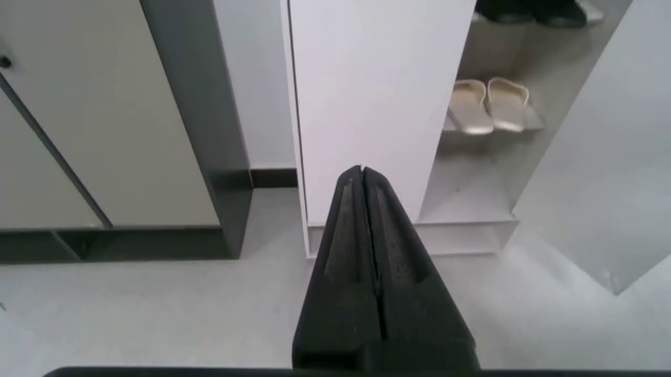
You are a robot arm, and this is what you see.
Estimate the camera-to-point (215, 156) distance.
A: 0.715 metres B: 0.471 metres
A
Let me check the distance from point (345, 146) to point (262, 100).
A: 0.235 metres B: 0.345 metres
B
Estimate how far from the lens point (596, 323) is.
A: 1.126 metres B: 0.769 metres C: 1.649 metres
B
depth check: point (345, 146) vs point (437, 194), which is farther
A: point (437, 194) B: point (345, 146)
A
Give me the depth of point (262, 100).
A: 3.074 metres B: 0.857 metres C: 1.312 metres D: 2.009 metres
B
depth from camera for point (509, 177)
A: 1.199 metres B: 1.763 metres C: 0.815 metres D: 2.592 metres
C
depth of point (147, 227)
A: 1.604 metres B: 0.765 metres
B
